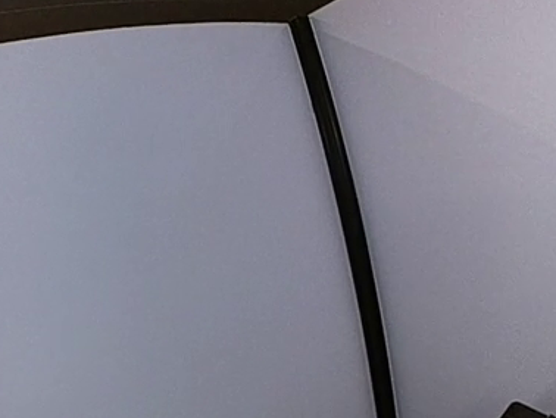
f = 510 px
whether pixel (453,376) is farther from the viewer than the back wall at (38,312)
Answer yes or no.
Yes

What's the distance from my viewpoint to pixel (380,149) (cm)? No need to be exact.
89 centimeters

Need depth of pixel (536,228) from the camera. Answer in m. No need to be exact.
0.69 meters

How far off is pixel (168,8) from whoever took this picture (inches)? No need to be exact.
120 inches

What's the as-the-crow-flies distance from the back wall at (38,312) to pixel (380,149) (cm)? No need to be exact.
62 centimeters

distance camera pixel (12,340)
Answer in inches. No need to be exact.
23 inches

